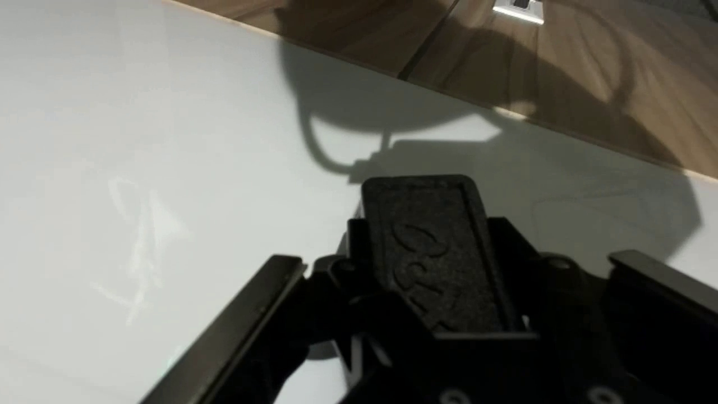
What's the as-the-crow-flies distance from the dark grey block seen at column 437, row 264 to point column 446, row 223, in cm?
1.8 centimeters.
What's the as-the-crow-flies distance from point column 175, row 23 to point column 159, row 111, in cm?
14.7 centimeters.
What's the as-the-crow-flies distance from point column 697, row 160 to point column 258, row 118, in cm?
41.7 centimeters.
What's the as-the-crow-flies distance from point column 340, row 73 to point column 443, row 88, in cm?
10.5 centimeters.
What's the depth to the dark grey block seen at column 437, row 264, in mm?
146 millimeters.
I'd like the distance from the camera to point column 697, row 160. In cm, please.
40.0 centimeters.
